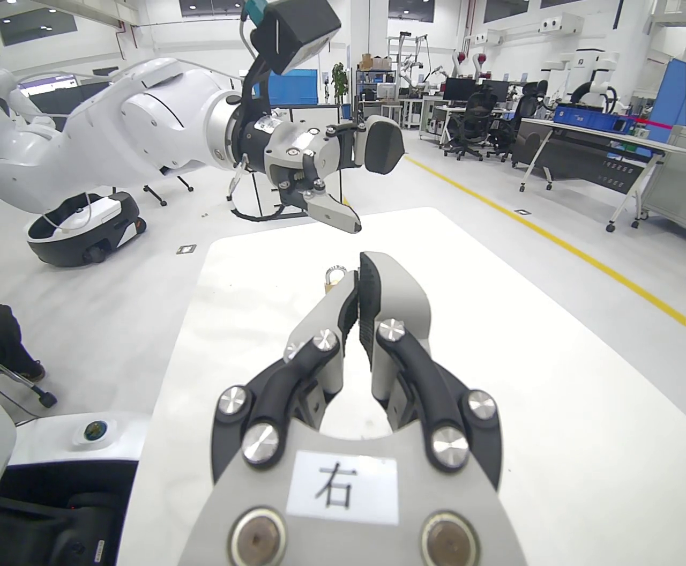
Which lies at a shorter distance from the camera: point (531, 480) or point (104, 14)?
point (531, 480)
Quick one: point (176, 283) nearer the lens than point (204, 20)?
yep
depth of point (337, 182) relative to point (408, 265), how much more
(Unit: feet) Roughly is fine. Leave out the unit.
6
